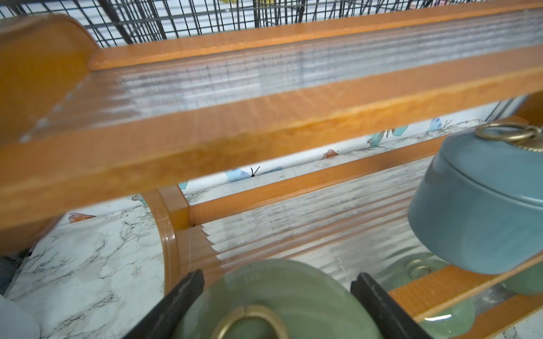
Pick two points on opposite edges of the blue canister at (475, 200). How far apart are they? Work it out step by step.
True span ≈ 9.3 cm
Edges: (475, 130), (475, 271)
Span in pixels = 271 − 130 = 141 px
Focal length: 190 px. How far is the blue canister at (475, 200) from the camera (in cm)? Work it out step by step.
Depth = focal length × true span ÷ span in pixels = 190 × 9.3 ÷ 141 = 12.5 cm
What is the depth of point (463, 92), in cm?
6.2
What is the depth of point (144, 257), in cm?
32.3
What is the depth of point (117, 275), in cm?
30.4
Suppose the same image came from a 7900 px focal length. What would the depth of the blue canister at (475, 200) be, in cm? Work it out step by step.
Depth = focal length × true span ÷ span in pixels = 7900 × 9.3 ÷ 141 = 521.1 cm
